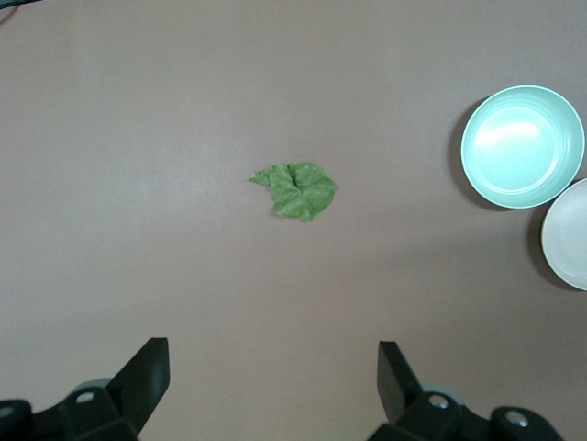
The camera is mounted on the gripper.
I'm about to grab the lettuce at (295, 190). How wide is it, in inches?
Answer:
4.1 in
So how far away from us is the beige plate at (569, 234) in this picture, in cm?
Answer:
60.5 cm
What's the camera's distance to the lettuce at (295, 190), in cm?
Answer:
60.7 cm
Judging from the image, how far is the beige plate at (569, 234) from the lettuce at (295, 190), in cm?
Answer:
47.6 cm
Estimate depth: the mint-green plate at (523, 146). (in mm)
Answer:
596 mm
